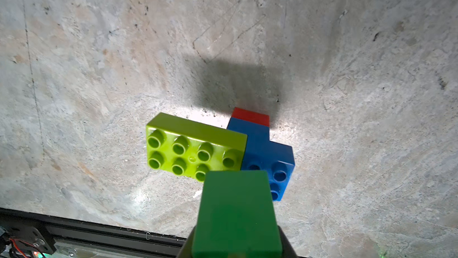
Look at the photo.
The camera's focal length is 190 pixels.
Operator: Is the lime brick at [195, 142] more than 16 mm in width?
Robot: yes
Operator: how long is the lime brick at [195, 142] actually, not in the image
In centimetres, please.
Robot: 6.0 cm
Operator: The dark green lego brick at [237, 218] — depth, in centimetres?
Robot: 7.3 cm
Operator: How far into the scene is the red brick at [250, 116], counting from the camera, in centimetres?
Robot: 15.9 cm
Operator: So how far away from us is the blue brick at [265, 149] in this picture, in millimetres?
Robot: 119 mm
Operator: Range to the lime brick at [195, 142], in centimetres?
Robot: 11.3 cm
